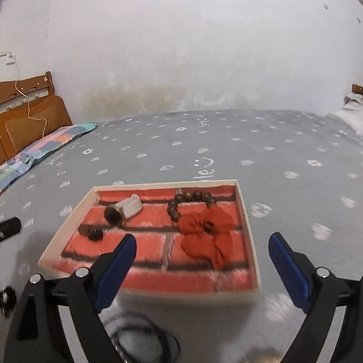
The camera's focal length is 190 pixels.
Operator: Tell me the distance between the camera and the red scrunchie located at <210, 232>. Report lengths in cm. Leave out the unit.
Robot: 24.6
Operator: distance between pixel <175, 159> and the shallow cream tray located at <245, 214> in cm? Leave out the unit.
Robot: 34.7
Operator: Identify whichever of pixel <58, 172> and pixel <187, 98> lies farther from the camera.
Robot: pixel <187, 98>
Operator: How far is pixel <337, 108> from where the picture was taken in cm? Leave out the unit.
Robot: 106.0
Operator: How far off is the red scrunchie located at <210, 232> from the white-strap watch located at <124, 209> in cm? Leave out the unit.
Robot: 16.1
